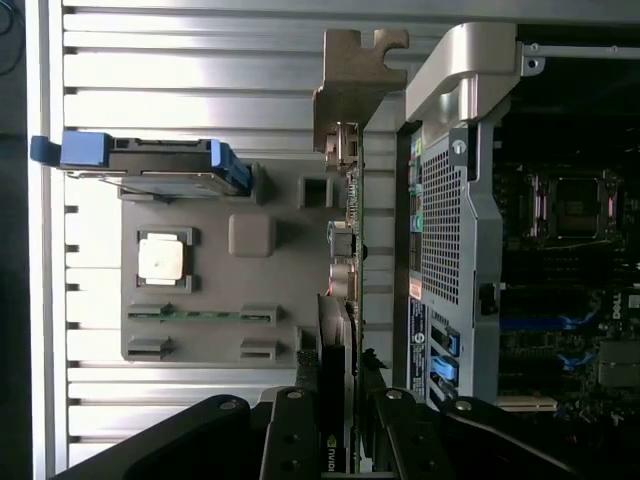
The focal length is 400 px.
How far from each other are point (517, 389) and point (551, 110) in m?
0.280

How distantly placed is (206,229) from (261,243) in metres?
0.157

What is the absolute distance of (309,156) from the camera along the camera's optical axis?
15.87 inches

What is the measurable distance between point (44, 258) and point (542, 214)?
507 millimetres

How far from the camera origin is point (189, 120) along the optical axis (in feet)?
1.315

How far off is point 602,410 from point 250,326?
372mm

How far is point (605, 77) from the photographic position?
0.934ft

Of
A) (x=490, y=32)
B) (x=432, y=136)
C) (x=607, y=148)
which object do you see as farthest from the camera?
(x=607, y=148)

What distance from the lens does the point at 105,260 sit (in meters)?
0.403

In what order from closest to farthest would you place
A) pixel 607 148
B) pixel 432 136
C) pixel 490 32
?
pixel 490 32 < pixel 432 136 < pixel 607 148

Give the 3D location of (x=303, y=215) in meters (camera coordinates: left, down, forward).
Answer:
(0.016, -0.030, 0.400)

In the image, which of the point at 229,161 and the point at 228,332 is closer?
the point at 229,161

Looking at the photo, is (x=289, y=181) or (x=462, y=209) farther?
(x=289, y=181)

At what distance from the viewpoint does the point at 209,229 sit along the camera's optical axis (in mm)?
396

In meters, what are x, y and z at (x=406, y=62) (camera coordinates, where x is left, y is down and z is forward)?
(-0.090, -0.187, 0.402)

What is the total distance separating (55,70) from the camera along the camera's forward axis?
1.306 ft

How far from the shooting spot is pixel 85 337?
40.6cm

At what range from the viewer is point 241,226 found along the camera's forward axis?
259 mm

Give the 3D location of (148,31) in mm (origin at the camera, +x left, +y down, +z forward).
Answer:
(175, -218, 399)

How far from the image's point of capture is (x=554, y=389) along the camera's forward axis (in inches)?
15.67

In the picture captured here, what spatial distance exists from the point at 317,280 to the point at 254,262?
0.066 meters

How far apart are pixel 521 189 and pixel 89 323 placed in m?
0.462

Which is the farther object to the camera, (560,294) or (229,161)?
(560,294)
